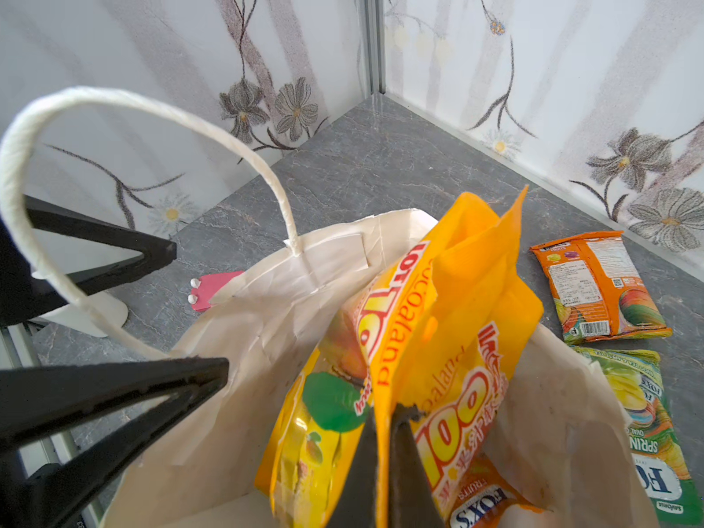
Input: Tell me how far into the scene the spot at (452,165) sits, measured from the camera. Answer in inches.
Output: ~20.7 in
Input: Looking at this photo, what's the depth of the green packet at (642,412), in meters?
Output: ~0.294 m
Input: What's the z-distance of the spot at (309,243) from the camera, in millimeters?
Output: ~173 mm
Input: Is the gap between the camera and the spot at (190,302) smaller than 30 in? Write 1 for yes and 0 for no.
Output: 1
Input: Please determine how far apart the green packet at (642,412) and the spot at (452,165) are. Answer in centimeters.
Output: ~41.6 cm
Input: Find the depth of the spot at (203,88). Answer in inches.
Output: ~18.5 in
